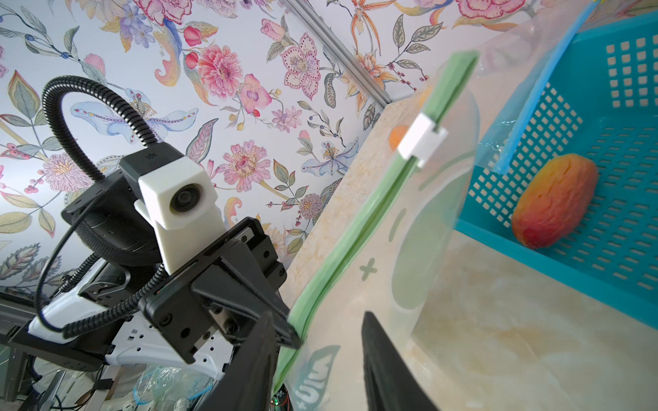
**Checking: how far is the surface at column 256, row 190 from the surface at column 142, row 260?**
approx 555 millimeters

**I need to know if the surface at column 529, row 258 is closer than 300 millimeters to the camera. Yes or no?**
Yes

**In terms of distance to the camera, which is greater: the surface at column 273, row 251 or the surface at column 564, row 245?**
The surface at column 564, row 245 is the farther one.

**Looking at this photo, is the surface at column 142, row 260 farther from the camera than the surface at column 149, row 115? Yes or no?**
No

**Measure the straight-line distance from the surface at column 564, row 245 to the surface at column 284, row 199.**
My estimate is 660 millimeters.

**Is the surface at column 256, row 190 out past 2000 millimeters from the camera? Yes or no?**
No

